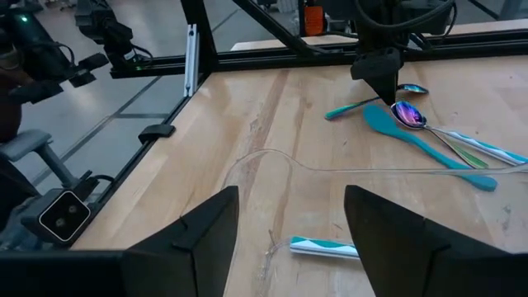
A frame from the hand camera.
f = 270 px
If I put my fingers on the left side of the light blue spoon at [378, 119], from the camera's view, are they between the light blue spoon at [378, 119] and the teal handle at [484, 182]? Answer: no
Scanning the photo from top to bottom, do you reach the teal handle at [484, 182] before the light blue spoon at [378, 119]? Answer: no
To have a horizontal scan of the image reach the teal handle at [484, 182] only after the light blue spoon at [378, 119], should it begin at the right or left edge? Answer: left
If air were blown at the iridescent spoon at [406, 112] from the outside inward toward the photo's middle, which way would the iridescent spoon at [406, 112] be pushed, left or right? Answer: left
